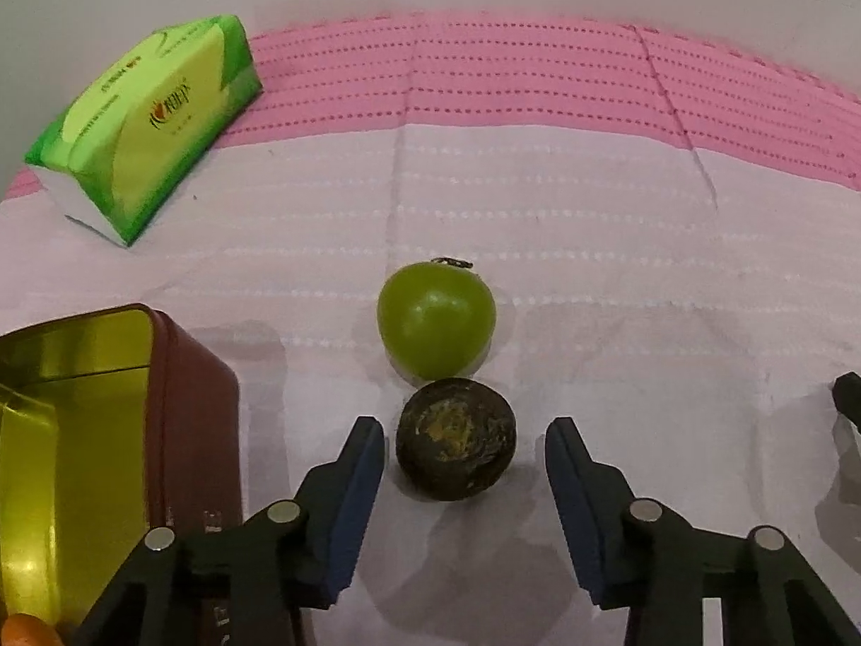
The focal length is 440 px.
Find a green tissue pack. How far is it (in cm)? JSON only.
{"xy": [150, 126], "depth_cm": 16.3}
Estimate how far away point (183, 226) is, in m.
0.184
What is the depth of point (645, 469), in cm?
13.2
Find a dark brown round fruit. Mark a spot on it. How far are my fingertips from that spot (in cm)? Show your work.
Where the fingertips would meet: pixel (464, 430), depth ≈ 13.1 cm
Dark brown round fruit: pixel (456, 437), depth ≈ 11.9 cm
Forward = object depth - fingertip depth = 11.9 - 13.1 = -1.2 cm
Right of the fingertips ≈ -0.2 cm
Down from the fingertips ≈ -0.1 cm
Straight-line distance = sqrt(forward^2 + right^2 + down^2) = sqrt((-1.2)^2 + (-0.2)^2 + (-0.1)^2) = 1.2 cm
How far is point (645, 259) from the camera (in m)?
0.170
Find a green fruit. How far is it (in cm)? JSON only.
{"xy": [436, 318], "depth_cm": 12.6}
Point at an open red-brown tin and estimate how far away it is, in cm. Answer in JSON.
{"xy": [186, 401], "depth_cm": 10.9}
